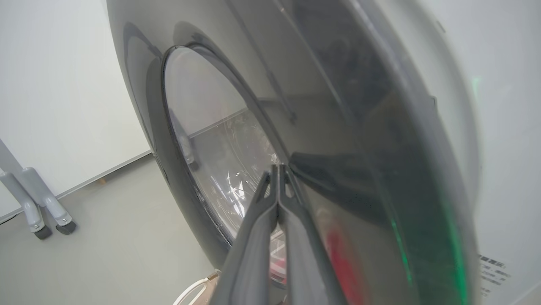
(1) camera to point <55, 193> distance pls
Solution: 90.9 cm
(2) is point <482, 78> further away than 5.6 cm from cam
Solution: yes
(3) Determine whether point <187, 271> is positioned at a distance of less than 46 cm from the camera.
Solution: no
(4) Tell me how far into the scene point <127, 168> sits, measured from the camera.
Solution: 117.0 cm
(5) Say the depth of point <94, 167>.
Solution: 98.1 cm
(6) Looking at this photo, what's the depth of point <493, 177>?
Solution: 14.0 cm
